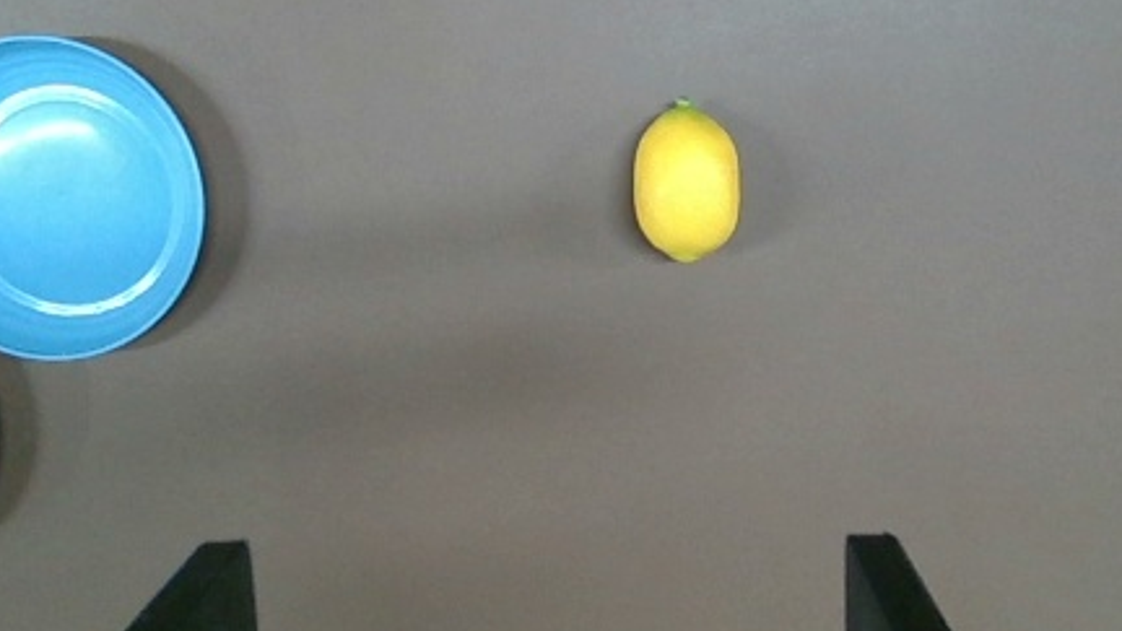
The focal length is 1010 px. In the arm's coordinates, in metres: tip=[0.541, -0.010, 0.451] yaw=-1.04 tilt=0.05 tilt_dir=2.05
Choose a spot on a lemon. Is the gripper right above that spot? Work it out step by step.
Lemon: at (684, 154)
Where the gripper would land: (633, 206)
Gap right in the picture ≈ 0.029 m
Gap up in the picture ≈ 0.032 m
Picture right, in the arm's axes = (cos(yaw), sin(yaw)) = (cos(-1.04), sin(-1.04)) = (0.506, -0.862)
Picture up, in the arm's axes = (-sin(yaw), cos(yaw)) = (0.862, 0.506)
Move = gap right * picture right + gap up * picture up = 0.029 * (0.506, -0.862) + 0.032 * (0.862, 0.506) = (0.042, -0.009) m
Target = tip + move = (0.541, -0.010) + (0.042, -0.009) = (0.583, -0.019) m
Length of the move = sqrt(0.042^2 + (-0.009)^2) = 0.043 m
Lined up (within 0.02 m)? 0.043 >= 0.02, so no
